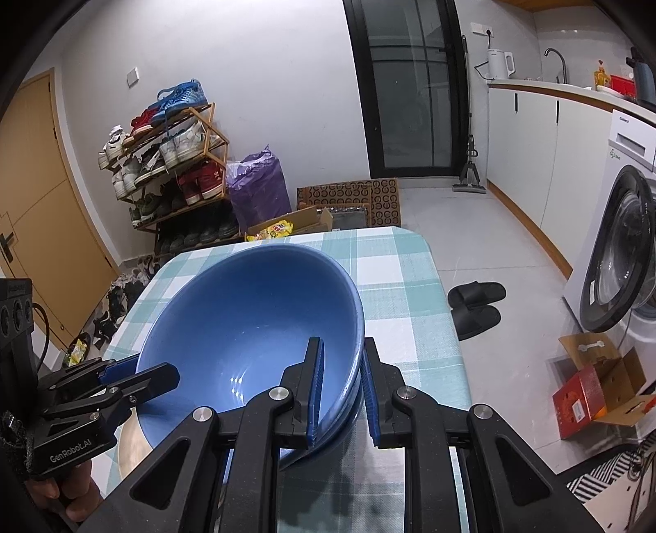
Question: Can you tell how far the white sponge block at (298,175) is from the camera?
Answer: Not visible

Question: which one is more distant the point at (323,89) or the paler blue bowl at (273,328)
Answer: The point at (323,89)

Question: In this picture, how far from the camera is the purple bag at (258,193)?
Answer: 40.6 inches

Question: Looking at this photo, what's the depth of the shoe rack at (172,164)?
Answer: 35.4 inches

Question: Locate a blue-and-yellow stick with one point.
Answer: Not in frame

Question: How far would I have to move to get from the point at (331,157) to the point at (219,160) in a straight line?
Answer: 22.8 inches

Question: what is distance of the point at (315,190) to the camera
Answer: 50.9 inches

